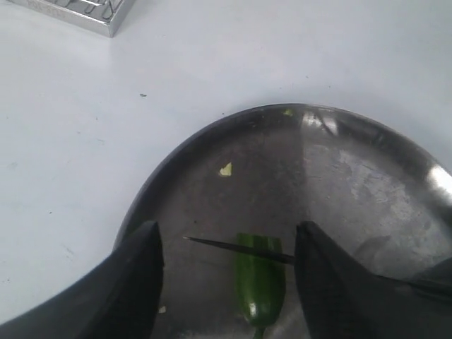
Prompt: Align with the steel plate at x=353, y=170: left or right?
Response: right

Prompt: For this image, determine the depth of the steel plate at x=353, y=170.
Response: 26.3 cm

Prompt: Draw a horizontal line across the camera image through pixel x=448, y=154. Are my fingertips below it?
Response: yes

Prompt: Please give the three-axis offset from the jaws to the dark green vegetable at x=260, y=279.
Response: right by 1.9 cm, down by 6.6 cm, forward by 6.2 cm

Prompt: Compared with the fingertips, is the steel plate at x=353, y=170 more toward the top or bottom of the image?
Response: top

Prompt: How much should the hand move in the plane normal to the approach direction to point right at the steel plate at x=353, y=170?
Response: right by 9.5 cm, down by 3.2 cm

